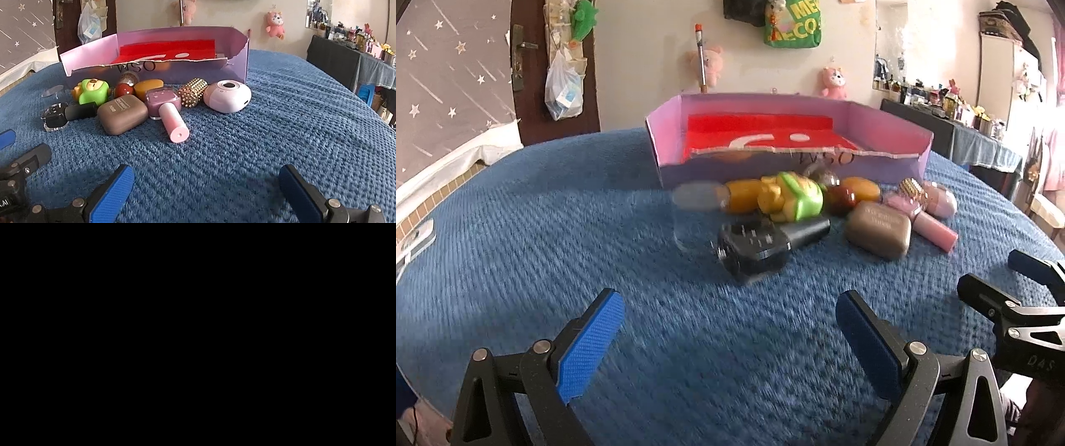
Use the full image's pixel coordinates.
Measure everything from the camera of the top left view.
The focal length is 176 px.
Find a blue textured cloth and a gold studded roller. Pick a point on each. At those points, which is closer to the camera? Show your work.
Blue textured cloth: pixel (291, 123), depth ~ 16.2 cm
Gold studded roller: pixel (193, 91), depth ~ 18.2 cm
Depths: 16.2 < 18.2
Answer: blue textured cloth
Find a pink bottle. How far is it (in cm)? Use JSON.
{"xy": [171, 114], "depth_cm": 15.0}
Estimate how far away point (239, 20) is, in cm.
127.7
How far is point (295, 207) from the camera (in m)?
0.078
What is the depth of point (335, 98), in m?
0.218
